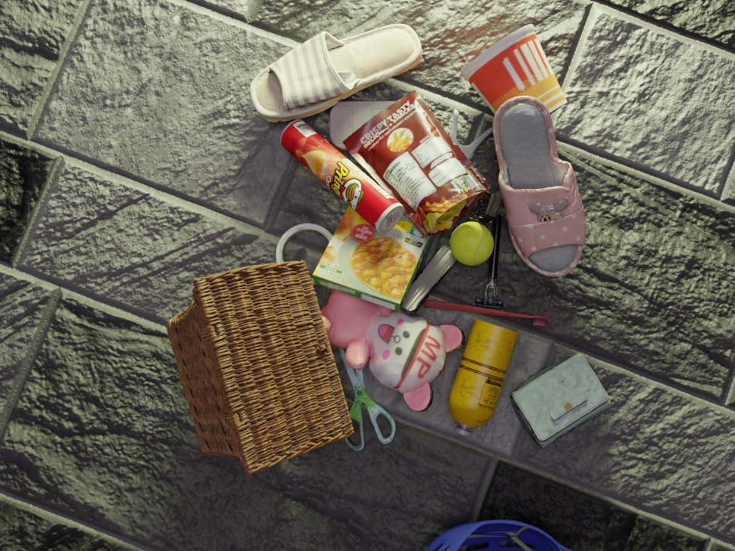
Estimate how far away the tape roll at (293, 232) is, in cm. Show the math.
Edge pixels: (275, 260), (332, 234)
Physical span parallel to the image plane ≈ 9.5 cm
Apparent span = √((332 − 275)² + (260 − 234)²) = 63 px
Focal length ≈ 700 px
Depth = focal length × physical span ÷ apparent span = 700 × 9.5 ÷ 63 = 105.6 cm
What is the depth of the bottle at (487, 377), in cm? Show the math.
Edge pixels: (496, 324), (462, 434)
Physical span parallel to the image plane ≈ 16.8 cm
Apparent span = √((496 − 462)² + (434 − 324)²) = 115 px
Depth = focal length × physical span ÷ apparent span = 700 × 16.8 ÷ 115 = 102.3 cm
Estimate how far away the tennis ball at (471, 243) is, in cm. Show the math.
Edge pixels: (471, 221), (471, 266)
Physical span parallel to the image plane ≈ 6.7 cm
Apparent span = 266 − 221 = 45 px
Depth = focal length × physical span ÷ apparent span = 700 × 6.7 ÷ 45 = 104.2 cm
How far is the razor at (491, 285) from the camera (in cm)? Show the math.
Edge pixels: (495, 217), (496, 309)
Physical span parallel to the image plane ≈ 13.9 cm
Apparent span = √((496 − 495)² + (309 − 217)²) = 92 px
Depth = focal length × physical span ÷ apparent span = 700 × 13.9 ÷ 92 = 105.8 cm
